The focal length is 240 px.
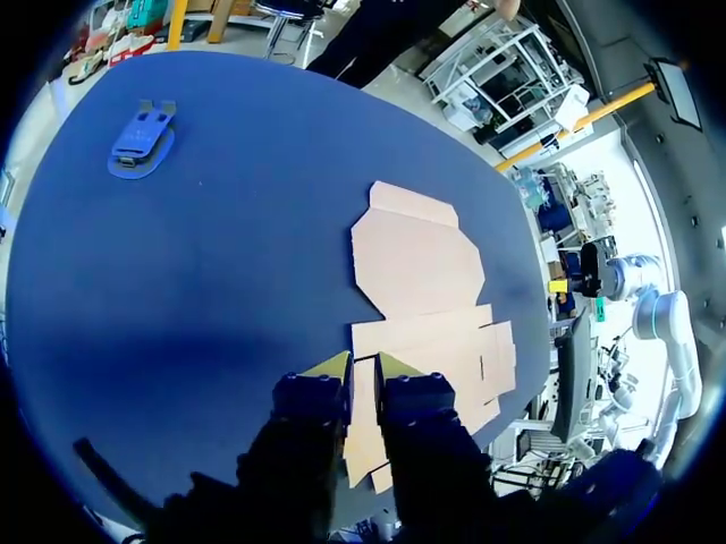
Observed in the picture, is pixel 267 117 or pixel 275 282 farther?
pixel 267 117

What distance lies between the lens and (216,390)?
0.15 m

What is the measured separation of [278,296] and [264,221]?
2.96 inches

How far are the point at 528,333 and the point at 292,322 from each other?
547 millimetres

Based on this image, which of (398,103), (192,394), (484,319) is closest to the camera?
(192,394)

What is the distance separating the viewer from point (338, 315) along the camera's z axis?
235 mm

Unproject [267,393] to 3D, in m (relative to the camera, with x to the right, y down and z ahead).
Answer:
(-0.086, 0.113, 0.176)

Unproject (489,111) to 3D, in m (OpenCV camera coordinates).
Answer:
(1.663, -2.064, 2.392)

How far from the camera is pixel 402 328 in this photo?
27.0cm

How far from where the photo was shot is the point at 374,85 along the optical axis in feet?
5.83

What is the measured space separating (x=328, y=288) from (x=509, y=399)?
0.44 m

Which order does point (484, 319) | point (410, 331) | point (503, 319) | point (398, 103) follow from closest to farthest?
point (410, 331), point (484, 319), point (503, 319), point (398, 103)

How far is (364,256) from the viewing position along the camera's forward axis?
0.27m

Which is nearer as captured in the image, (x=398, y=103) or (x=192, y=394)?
(x=192, y=394)

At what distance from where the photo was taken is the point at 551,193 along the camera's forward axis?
10.649ft

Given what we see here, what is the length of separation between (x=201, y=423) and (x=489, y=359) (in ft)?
1.36

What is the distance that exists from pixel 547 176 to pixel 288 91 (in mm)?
4745

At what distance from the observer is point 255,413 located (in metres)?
0.16

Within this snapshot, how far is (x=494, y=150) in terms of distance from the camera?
306.4cm

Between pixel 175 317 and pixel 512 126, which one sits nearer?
pixel 175 317

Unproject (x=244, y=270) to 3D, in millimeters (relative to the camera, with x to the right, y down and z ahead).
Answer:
(-109, 4, 197)

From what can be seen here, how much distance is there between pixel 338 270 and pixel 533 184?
3810mm

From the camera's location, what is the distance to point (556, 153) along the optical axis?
288.0cm
